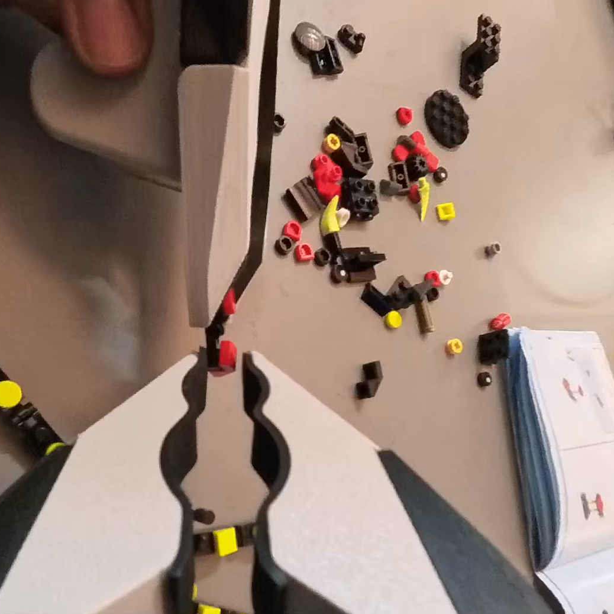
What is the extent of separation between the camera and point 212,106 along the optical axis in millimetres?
115

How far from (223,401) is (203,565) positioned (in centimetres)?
6.2

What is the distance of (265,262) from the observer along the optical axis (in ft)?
0.696

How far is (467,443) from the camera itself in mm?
257

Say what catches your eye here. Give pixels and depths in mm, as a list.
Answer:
- instruction booklet [582,444]: 283 mm

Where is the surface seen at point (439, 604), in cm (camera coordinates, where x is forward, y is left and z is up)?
(6.3, -1.8, -4.2)

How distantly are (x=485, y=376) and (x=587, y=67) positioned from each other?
283mm

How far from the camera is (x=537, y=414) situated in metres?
0.270

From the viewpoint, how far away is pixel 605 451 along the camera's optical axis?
297 millimetres

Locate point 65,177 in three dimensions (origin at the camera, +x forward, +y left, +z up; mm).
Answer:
(169, 87, 45)

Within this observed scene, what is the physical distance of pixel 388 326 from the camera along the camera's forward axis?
24.3 centimetres

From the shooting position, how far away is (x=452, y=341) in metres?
0.264

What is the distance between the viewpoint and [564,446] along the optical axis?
0.270m
